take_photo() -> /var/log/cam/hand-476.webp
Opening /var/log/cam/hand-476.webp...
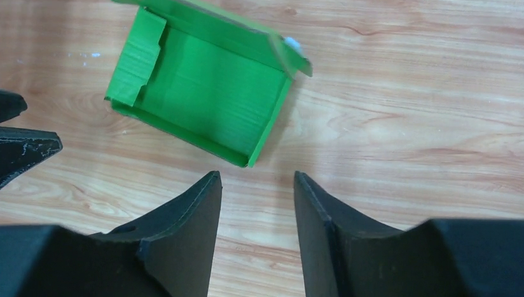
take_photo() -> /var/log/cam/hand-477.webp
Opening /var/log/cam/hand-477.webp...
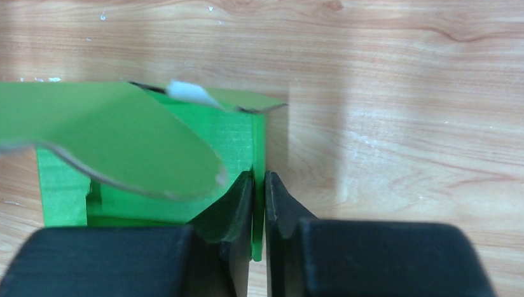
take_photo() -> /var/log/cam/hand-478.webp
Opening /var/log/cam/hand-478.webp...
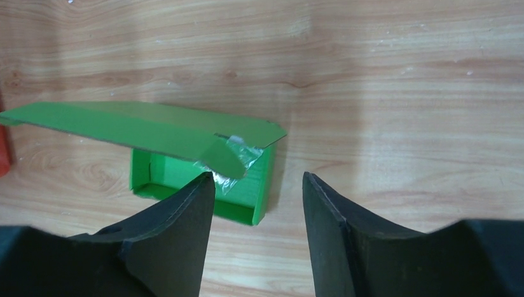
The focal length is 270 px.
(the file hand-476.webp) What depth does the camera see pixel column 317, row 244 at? about 8.9 centimetres
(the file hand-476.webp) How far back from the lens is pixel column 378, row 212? about 21.3 centimetres
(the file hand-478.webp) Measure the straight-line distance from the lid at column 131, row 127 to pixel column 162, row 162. about 12.8 centimetres
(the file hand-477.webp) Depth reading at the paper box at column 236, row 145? about 15.1 centimetres
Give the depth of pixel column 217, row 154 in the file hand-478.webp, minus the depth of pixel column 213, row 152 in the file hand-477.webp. -2.4 centimetres
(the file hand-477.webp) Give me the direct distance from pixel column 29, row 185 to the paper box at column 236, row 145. about 16.2 centimetres
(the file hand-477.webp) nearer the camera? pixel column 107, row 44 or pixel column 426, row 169 pixel column 426, row 169
